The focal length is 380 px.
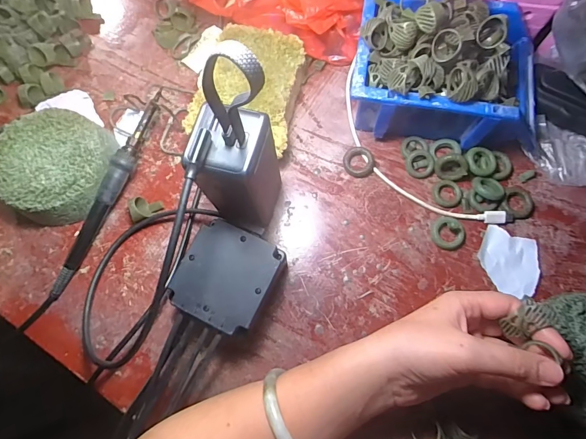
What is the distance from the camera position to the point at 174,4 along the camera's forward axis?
1.443ft

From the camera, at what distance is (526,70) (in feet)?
1.20

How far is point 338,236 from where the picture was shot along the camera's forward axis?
368 mm

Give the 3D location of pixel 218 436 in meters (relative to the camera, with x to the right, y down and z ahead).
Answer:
(-0.051, 0.148, 0.269)

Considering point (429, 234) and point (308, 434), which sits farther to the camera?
point (429, 234)

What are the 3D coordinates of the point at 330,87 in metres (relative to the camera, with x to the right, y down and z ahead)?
(0.042, -0.148, 0.410)

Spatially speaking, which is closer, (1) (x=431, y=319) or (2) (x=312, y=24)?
(1) (x=431, y=319)

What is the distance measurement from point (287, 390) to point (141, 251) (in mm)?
192

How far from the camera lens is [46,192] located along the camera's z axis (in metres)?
0.34

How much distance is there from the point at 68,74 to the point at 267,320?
0.35 metres

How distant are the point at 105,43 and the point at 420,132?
14.99 inches

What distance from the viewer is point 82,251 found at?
1.198 ft

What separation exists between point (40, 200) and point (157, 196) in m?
0.10

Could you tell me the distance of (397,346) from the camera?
0.27 m

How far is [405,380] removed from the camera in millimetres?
273

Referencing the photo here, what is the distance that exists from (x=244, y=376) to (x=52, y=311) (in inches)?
7.39

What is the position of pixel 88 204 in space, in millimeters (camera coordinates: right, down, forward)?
(-196, -15, 364)

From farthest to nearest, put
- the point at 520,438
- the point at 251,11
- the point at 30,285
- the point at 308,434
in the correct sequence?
the point at 251,11 > the point at 30,285 > the point at 520,438 > the point at 308,434

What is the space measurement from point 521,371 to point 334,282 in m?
0.16

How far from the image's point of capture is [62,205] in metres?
0.35

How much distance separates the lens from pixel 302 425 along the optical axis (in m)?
0.27

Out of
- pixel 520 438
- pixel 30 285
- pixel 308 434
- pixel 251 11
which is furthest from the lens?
pixel 251 11
